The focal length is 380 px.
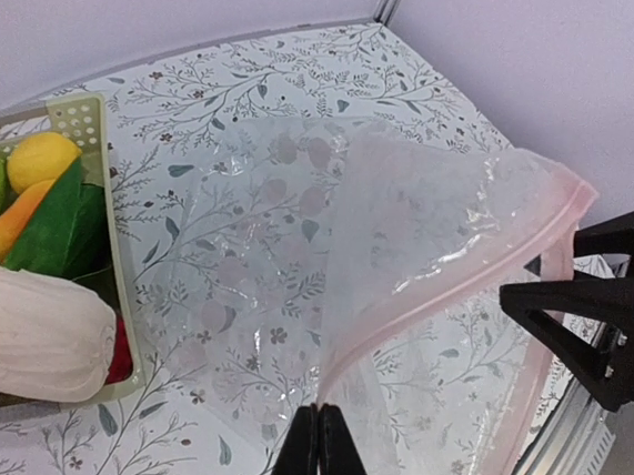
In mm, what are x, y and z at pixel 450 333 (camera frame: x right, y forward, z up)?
(146, 390, -106)

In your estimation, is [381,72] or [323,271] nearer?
[323,271]

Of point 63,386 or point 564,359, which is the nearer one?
point 564,359

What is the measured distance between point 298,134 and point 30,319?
38.4 cm

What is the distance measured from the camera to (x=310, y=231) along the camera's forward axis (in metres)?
0.41

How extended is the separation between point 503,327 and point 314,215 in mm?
264

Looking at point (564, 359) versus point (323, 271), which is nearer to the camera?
point (564, 359)

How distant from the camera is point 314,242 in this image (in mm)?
405

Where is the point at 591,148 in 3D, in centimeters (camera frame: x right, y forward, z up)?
(48.4, 53.5, 15.5)

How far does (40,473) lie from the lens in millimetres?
219

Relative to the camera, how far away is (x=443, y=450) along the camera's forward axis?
32.3 cm

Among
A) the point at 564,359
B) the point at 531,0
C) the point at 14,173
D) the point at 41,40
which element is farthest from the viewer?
the point at 531,0

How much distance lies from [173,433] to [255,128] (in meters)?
0.36

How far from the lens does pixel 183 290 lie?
34.0 centimetres

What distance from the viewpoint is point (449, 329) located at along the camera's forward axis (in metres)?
0.39

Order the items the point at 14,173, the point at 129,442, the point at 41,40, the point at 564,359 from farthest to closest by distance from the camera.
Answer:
1. the point at 41,40
2. the point at 14,173
3. the point at 129,442
4. the point at 564,359

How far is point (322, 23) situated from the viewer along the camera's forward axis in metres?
0.66

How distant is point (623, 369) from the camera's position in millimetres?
116

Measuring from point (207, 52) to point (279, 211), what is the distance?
305 mm

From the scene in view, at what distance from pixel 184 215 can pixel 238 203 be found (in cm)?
6.0

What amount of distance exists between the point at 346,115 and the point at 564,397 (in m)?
0.49

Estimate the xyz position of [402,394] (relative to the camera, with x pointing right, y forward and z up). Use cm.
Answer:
(8.3, 34.3, -15.4)

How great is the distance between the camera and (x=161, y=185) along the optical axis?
0.39 m
